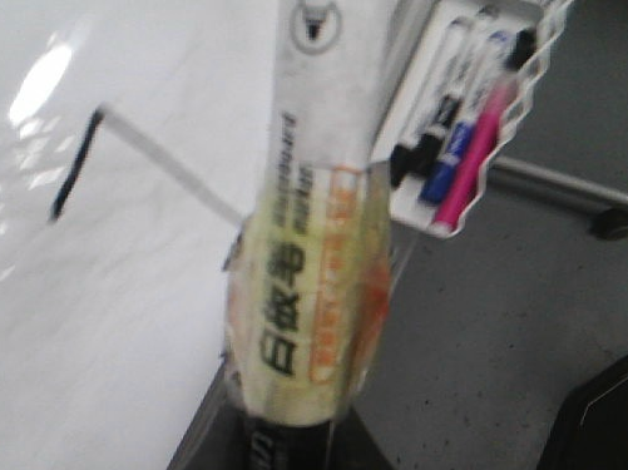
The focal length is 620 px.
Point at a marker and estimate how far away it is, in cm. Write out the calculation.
Location: (504, 93)
Edges: (441, 233), (532, 30)
Size in pixels = sqrt((532 - 441)^2 + (233 - 30)^2) = 222 px
Physical size ≈ 16.0 cm
Distance from the camera = focal length * physical size / size in pixels = 620 * 16.0 / 222 = 44.7 cm
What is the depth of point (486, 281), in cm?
107.2
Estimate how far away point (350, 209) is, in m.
0.086
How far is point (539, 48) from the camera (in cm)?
43.2
